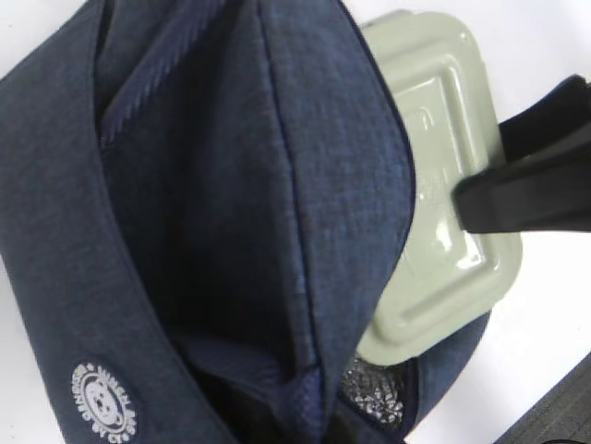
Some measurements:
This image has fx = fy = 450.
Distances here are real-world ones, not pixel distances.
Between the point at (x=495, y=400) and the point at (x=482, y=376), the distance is 0.020 meters.
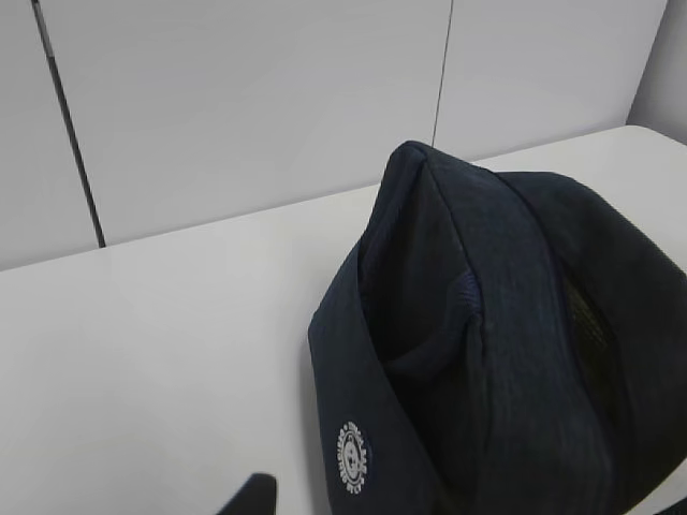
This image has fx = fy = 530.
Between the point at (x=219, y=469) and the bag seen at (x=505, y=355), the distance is 0.225 meters.
